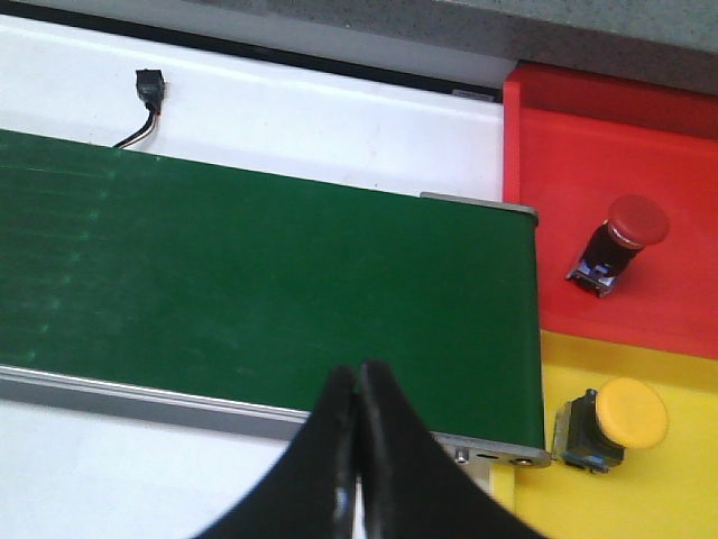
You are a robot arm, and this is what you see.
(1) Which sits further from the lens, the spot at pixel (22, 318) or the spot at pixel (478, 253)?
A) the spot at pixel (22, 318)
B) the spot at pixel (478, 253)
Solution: B
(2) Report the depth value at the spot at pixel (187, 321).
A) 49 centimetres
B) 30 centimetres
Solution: B
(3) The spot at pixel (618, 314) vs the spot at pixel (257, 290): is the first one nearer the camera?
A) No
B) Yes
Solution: A
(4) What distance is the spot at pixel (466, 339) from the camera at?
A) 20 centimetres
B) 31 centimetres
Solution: B
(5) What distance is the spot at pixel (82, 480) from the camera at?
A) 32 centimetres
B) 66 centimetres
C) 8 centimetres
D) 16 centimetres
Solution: A
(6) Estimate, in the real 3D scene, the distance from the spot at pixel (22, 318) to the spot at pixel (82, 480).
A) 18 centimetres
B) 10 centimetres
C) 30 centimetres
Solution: B
